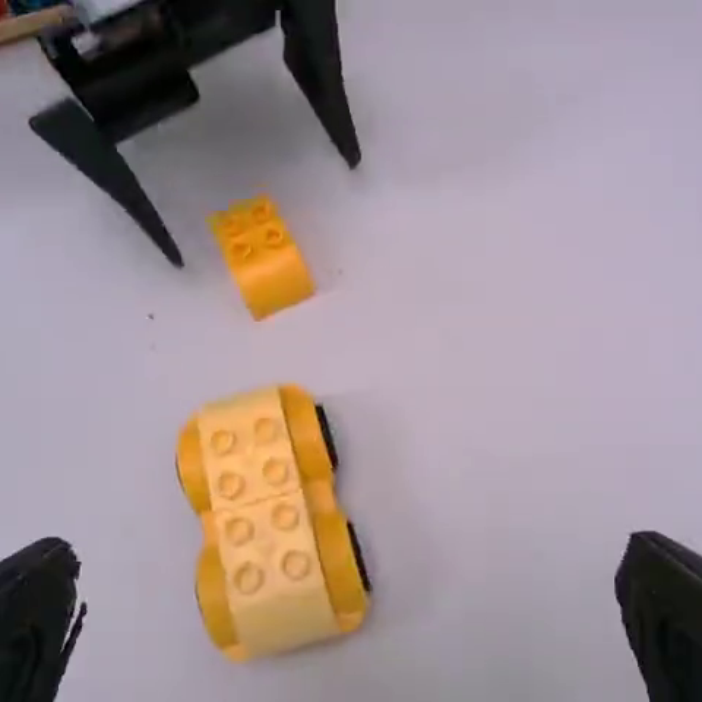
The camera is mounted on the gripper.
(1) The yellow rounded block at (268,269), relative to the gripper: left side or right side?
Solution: Left
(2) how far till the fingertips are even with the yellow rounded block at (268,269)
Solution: 181 millimeters
